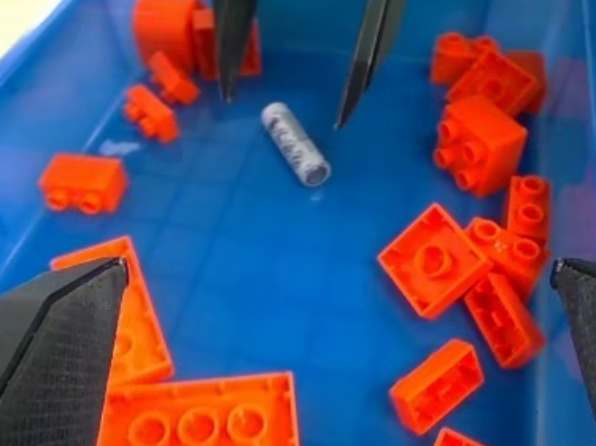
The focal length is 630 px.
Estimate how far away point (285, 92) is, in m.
0.310
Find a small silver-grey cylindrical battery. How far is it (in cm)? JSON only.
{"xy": [307, 162], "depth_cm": 26.2}
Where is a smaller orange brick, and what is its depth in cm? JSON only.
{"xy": [428, 392], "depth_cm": 19.6}
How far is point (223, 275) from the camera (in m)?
0.240
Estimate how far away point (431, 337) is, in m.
0.217
